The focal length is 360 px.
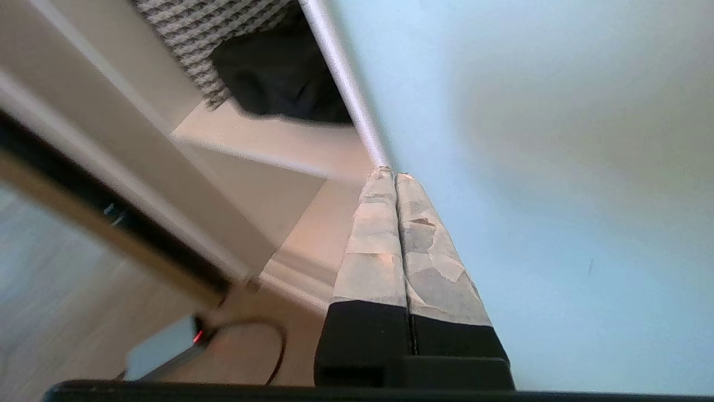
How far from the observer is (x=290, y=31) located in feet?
1.856

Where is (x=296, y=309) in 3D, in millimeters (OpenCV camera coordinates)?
(-175, 299, 999)

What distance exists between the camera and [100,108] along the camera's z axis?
24.54 inches

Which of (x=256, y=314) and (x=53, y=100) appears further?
(x=256, y=314)

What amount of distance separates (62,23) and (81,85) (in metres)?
0.092

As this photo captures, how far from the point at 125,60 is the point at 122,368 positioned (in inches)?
35.43

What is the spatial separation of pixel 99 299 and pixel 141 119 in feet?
2.987

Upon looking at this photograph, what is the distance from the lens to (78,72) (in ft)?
1.927

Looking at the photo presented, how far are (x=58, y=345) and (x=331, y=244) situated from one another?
3.281 ft

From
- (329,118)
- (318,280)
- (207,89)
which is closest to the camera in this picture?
(329,118)

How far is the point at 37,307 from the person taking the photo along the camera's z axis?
1331 mm

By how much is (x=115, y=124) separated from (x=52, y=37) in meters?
0.151

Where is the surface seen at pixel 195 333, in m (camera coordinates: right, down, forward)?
(-0.454, 0.367, 0.992)

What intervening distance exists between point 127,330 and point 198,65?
3.045 ft

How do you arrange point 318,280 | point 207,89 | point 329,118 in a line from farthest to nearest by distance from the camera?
point 318,280
point 207,89
point 329,118

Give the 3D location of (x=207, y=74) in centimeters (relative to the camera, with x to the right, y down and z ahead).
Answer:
(-27.9, -23.2, 66.0)

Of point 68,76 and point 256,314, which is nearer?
point 68,76

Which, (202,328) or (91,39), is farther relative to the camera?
(202,328)

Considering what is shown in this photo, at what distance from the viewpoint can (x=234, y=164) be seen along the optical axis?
84.3 centimetres

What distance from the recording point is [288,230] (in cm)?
104.7

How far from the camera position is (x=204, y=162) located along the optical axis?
783 mm

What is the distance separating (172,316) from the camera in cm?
111.0

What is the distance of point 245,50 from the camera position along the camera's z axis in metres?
0.521
